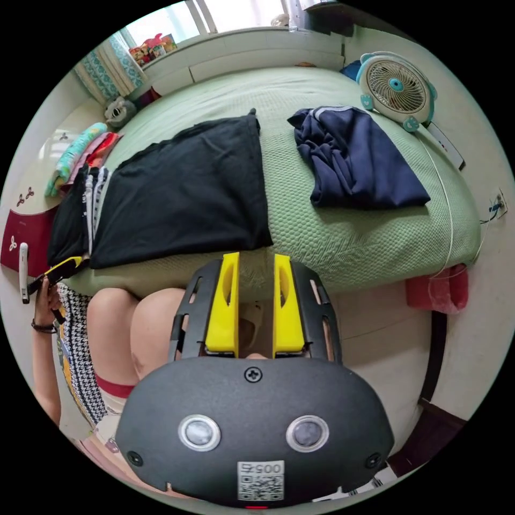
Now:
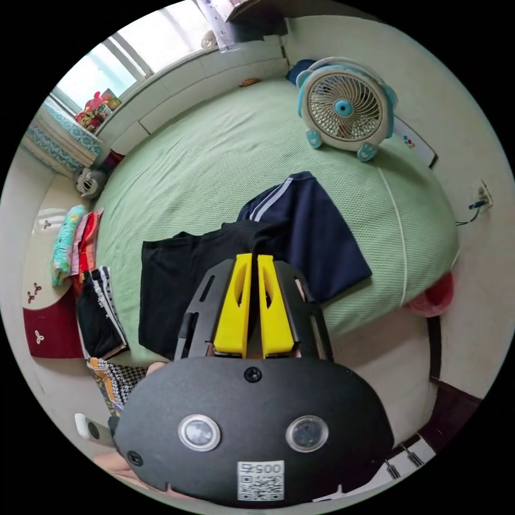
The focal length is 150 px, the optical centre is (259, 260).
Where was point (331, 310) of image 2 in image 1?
[394, 225]
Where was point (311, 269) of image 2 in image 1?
[375, 167]
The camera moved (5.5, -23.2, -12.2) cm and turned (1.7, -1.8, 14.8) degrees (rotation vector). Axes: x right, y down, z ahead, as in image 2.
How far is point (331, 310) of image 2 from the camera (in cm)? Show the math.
Same point in image 1: (394, 225)
Lens distortion: too large to triangulate
Depth by eye ≈ 31.4 cm
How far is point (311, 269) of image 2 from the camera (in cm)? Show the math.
Same point in image 1: (375, 167)
Lens distortion: too large to triangulate
Depth by eye ≈ 31.4 cm
